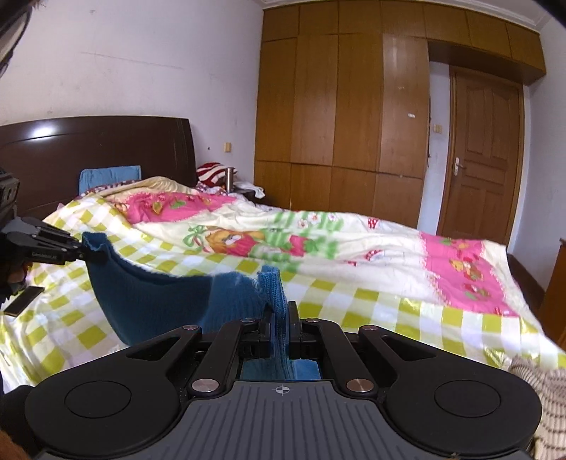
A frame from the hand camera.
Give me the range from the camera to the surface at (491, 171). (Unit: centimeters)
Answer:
206.3 cm
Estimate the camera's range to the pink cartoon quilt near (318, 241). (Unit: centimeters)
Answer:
99.5 cm
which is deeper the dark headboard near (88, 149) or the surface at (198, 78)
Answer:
the surface at (198, 78)
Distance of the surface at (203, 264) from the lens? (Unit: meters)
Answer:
0.758 m
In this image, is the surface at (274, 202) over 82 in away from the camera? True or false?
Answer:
true
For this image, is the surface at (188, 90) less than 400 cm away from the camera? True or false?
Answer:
true
